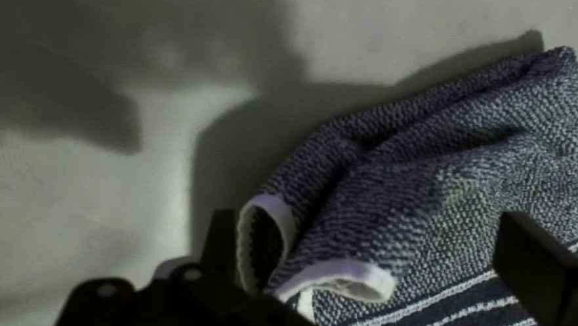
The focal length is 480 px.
The surface at column 323, row 209 is at a depth of 20.7 cm.
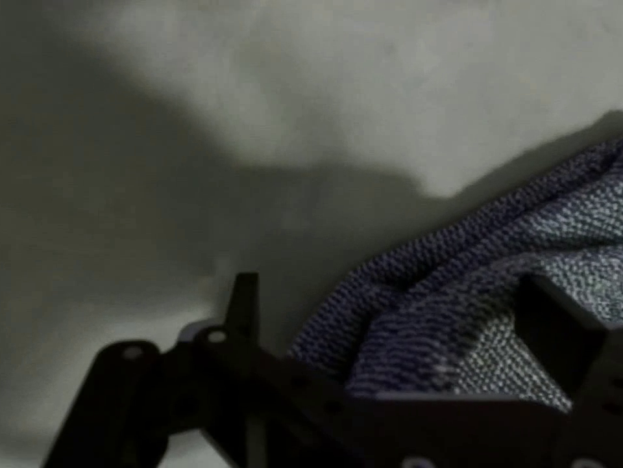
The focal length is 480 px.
The surface at column 591, row 297 is at a depth of 18.2 cm.
